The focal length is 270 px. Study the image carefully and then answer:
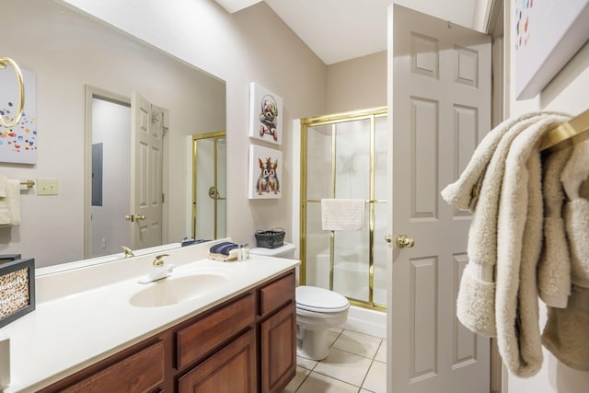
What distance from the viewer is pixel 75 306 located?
0.94m

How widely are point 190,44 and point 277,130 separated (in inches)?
36.5

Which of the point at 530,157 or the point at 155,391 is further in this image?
the point at 155,391

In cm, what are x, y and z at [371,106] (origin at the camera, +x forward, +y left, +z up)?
(300, -87, 102)

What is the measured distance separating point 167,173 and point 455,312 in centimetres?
178

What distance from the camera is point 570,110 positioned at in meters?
0.49

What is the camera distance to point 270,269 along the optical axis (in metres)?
1.41

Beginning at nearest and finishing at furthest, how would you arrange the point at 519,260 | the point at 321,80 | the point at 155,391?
the point at 519,260 → the point at 155,391 → the point at 321,80

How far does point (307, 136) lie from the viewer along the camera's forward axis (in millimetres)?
2668

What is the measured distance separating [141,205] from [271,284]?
78 cm

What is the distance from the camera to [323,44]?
281cm

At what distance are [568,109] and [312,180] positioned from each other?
2.20 metres

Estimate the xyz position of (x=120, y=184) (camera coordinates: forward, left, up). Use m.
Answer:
(1.26, 0.83, 0.06)

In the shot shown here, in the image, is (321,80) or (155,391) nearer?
(155,391)

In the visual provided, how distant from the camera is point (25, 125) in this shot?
0.97m

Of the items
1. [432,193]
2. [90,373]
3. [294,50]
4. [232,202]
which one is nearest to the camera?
[90,373]

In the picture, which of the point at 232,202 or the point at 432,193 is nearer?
the point at 432,193

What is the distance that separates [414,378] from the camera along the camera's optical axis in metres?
1.41

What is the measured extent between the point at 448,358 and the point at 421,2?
8.15 ft

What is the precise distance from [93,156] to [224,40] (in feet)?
3.83

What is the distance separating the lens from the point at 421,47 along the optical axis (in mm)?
1401

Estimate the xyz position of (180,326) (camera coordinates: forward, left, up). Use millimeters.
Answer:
(891, 381, -435)

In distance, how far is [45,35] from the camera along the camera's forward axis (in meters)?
1.01
